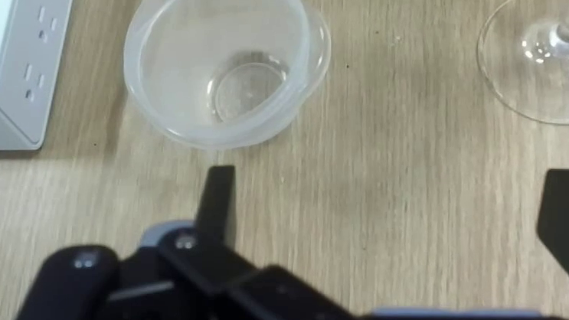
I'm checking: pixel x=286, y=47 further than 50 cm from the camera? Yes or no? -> No
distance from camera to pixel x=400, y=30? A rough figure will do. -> Roughly 12 in.
